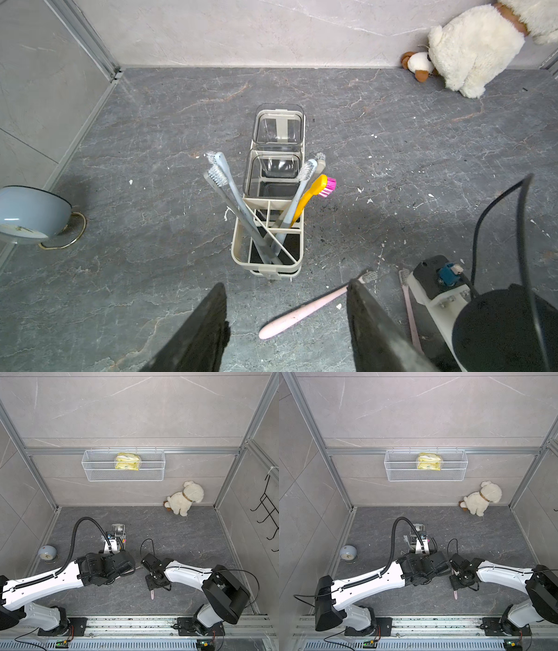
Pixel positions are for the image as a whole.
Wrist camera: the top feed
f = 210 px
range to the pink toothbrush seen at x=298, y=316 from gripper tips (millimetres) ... 235
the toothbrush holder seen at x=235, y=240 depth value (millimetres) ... 234
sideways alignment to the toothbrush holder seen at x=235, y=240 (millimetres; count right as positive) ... -58
